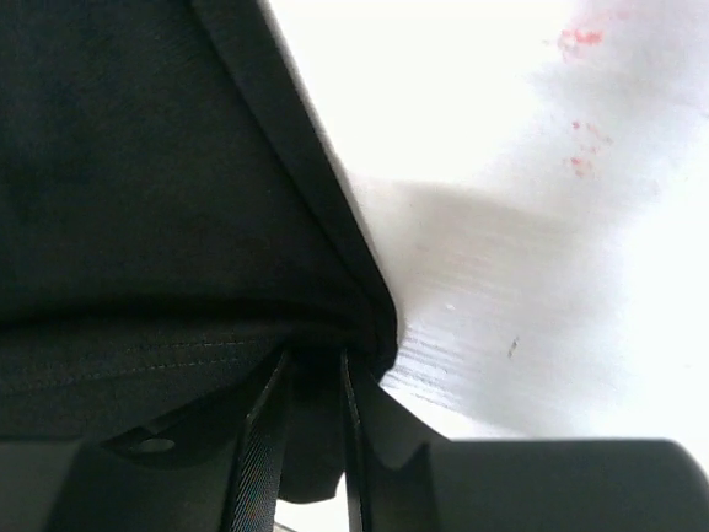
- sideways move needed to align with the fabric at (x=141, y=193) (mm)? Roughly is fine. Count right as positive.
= -48
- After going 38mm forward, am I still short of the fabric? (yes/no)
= no
